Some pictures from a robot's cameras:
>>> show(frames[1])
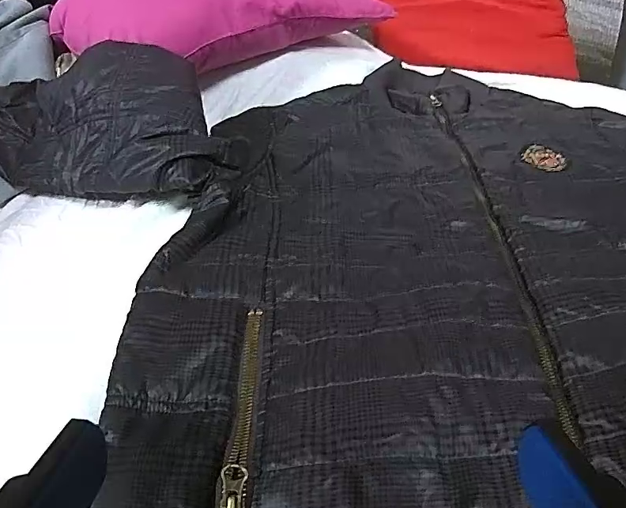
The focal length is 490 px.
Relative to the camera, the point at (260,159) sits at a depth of 17.8 inches.
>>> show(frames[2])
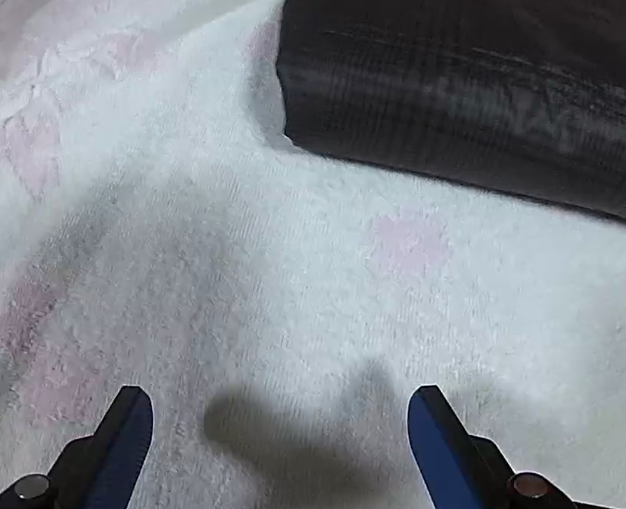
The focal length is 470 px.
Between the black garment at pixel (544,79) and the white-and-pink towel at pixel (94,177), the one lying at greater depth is the white-and-pink towel.
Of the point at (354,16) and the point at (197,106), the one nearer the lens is the point at (354,16).
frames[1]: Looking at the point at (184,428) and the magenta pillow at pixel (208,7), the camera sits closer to the point at (184,428).
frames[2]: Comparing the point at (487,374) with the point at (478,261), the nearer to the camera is the point at (487,374).
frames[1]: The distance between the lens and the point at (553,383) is 9.1 inches.
